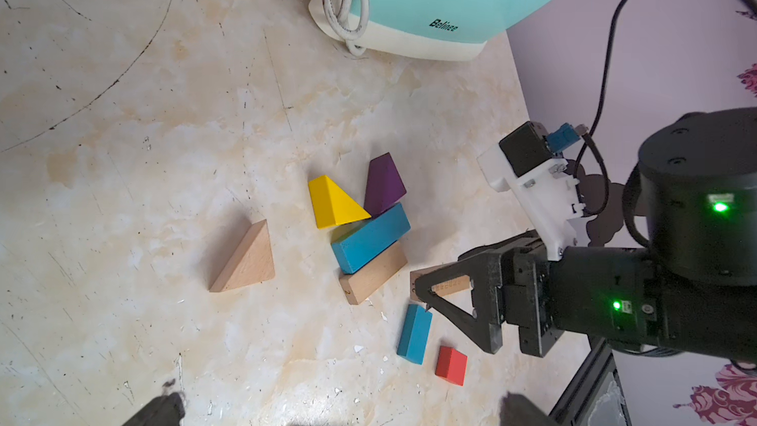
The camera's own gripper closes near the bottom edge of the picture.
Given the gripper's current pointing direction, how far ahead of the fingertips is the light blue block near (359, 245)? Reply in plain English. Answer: Along the gripper's pointing direction, the light blue block near (359, 245) lies ahead of the fingertips by 8.1 in.
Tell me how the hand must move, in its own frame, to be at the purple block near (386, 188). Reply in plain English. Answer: The TCP reaches the purple block near (386, 188) after a tool-frame translation of 2.0 in right, 1.2 in down and 9.6 in forward.
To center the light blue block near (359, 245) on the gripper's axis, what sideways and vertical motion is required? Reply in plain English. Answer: The in-plane displacement from the gripper axis to the light blue block near (359, 245) amounts to 0.9 in right and 2.7 in down.
